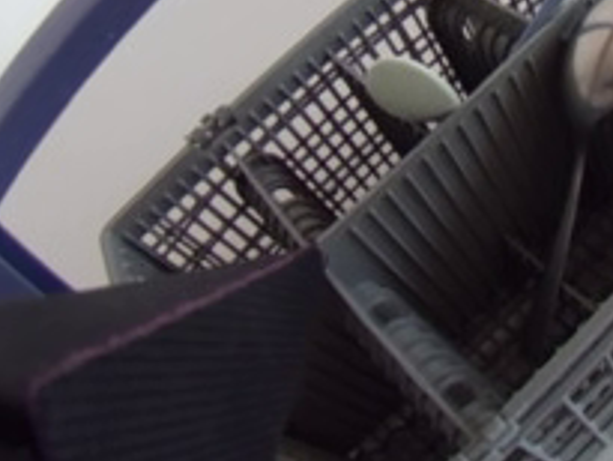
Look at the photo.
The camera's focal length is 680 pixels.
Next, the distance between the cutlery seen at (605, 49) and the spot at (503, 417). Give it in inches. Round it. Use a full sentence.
The distance from the cutlery seen at (605, 49) to the spot at (503, 417) is 4 inches.
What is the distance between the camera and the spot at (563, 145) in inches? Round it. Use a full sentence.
The depth of the spot at (563, 145) is 8 inches.
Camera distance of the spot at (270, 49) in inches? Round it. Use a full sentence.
The spot at (270, 49) appears at a camera distance of 18 inches.
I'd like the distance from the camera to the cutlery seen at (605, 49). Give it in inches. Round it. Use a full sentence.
In this image, the depth of the cutlery seen at (605, 49) is roughly 7 inches.
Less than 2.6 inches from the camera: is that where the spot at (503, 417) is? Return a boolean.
false
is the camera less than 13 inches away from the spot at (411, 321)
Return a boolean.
true
